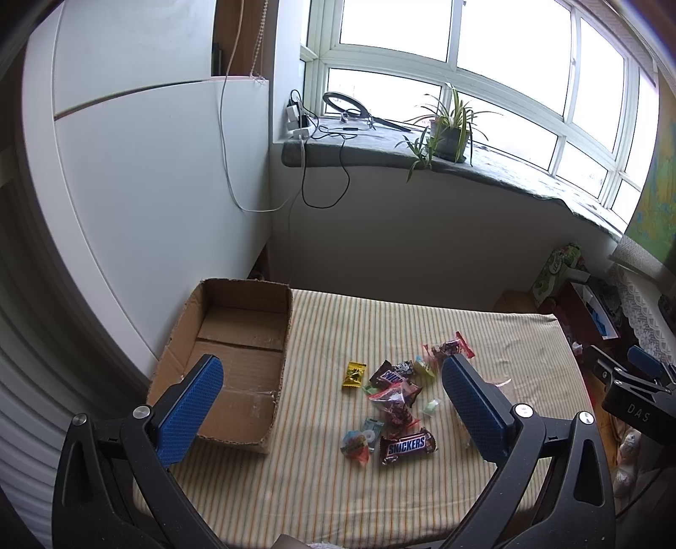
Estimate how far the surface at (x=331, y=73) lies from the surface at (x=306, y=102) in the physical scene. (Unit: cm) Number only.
22.8
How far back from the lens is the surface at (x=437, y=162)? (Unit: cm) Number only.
64.2
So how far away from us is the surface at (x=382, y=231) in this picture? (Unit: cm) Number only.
79.8
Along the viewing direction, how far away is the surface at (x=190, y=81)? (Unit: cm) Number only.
25.6
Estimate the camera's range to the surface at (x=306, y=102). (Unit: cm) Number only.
112.4
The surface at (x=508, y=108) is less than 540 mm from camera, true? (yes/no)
no
